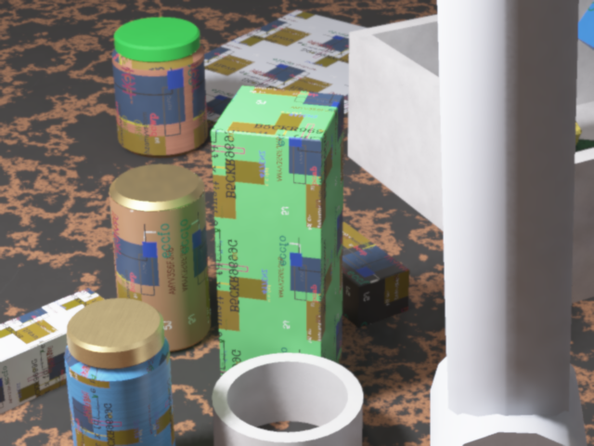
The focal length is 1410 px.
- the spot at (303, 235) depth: 34.7 inches.
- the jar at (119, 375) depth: 31.8 inches.
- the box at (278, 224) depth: 34.7 inches.
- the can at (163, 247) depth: 38.0 inches.
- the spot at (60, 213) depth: 47.1 inches.
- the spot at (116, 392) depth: 31.9 inches.
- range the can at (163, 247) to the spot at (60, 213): 10.1 inches.
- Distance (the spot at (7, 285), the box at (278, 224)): 12.0 inches.
